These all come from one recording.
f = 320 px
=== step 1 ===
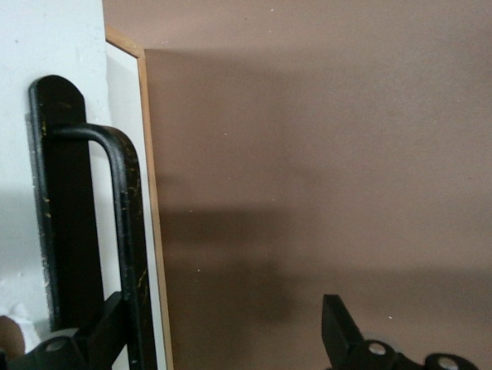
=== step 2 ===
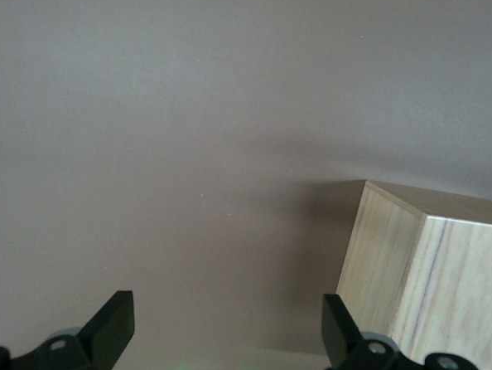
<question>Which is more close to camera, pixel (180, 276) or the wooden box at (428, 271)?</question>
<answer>wooden box at (428, 271)</answer>
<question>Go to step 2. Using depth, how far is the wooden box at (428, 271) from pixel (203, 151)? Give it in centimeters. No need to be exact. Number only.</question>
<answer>42</answer>
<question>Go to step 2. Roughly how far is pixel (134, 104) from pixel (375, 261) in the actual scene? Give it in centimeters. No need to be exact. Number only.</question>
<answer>51</answer>
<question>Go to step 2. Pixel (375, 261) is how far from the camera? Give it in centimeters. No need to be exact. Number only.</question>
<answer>54</answer>
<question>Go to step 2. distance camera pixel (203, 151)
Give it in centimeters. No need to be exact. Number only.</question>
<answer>61</answer>
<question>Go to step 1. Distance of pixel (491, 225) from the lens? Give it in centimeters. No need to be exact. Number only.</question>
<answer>24</answer>
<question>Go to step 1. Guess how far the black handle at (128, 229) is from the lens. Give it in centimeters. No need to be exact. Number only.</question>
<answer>13</answer>
